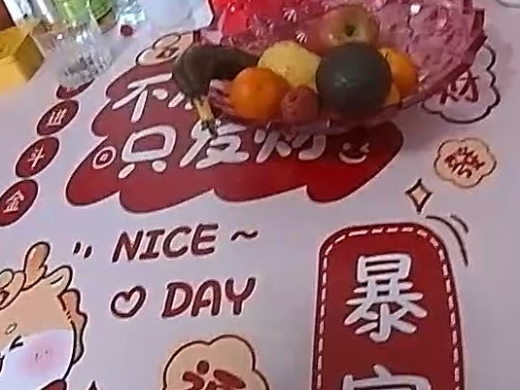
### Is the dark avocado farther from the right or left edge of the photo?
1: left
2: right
1: left

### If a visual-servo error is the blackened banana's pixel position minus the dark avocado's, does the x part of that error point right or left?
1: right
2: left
2: left

